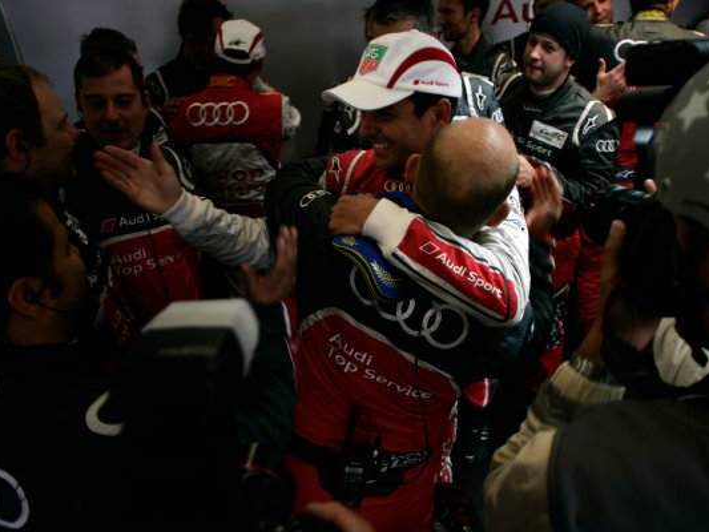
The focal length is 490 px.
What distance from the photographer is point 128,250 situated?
5.44 ft

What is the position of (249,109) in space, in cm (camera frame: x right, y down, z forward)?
(-49, -73, 231)

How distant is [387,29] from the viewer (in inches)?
95.9

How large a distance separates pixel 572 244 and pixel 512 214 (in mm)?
1227

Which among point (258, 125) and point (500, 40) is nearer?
point (258, 125)

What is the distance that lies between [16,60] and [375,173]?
9.23ft

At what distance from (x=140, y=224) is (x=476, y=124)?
1151 mm

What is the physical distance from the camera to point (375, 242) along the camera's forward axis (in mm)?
1069

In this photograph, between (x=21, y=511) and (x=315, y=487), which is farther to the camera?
(x=315, y=487)

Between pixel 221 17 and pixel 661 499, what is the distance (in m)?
3.08

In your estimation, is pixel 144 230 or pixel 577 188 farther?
pixel 577 188

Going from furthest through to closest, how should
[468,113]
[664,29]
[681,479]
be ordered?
[664,29] → [468,113] → [681,479]

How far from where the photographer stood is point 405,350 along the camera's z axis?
3.94 feet

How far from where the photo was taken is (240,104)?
2305 millimetres

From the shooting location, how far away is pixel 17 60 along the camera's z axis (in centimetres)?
310

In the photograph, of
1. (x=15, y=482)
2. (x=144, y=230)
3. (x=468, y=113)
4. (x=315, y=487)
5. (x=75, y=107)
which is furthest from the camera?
(x=75, y=107)

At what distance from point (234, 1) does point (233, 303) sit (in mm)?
3433

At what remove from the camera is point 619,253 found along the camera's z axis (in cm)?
87

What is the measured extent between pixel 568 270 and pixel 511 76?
1.22 m

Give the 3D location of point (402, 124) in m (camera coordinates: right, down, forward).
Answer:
(0.15, -0.43, 1.48)

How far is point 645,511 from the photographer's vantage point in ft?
1.79

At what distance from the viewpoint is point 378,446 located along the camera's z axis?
132cm

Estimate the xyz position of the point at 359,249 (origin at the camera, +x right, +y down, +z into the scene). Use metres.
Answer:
(0.01, -0.04, 1.06)
